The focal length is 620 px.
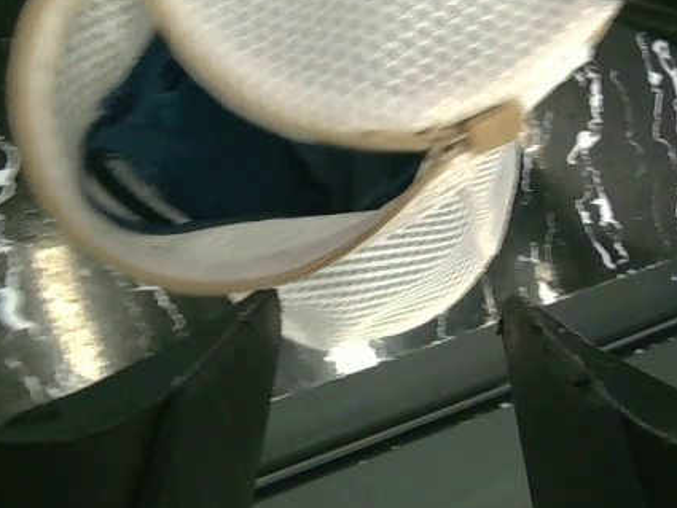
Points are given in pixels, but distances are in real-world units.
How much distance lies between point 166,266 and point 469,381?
17.8cm

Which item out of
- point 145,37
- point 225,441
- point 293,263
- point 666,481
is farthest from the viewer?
point 145,37

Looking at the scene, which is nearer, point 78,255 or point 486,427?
point 78,255

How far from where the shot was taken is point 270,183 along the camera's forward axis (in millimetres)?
270

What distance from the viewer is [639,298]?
0.337m

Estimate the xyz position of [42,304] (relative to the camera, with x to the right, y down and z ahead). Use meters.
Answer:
(-0.125, 0.021, 0.278)

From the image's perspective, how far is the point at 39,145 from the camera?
21.0 cm

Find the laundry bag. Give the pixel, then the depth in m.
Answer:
[400, 261], 0.207 m

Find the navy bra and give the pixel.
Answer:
[209, 150]

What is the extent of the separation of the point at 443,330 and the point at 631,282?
0.116 meters

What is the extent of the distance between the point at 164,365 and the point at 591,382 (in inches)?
2.57

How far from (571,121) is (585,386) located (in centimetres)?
26.0

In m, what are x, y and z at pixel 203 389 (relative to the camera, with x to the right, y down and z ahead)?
(-0.020, 0.020, 0.096)

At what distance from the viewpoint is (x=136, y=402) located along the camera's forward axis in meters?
0.084

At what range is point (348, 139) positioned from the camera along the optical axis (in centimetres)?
16.7

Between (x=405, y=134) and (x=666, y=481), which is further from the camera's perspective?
(x=405, y=134)

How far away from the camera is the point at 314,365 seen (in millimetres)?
302

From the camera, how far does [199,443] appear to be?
0.313 ft

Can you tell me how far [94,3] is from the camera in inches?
7.92
